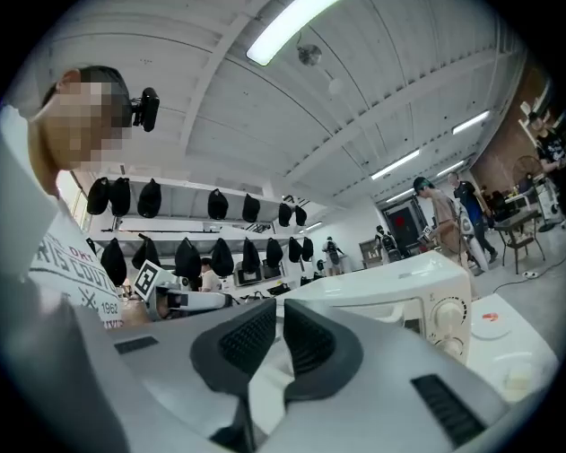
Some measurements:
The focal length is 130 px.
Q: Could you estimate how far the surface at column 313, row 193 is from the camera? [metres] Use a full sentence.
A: The estimated depth of the surface at column 313, row 193 from the camera is 3.402 metres.
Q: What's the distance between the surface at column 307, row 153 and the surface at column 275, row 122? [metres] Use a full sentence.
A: The direct distance between the surface at column 307, row 153 and the surface at column 275, row 122 works out to 0.872 metres.
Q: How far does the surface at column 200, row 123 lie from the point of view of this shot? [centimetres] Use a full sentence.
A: Measured from the camera, the surface at column 200, row 123 is 127.4 centimetres away.
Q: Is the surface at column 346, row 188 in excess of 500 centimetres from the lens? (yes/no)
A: No.
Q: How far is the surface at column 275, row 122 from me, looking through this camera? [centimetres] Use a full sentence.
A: The camera sees the surface at column 275, row 122 at a depth of 155.7 centimetres.
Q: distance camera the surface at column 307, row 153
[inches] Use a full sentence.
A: Relative to the camera, the surface at column 307, row 153 sits at a depth of 88.4 inches.
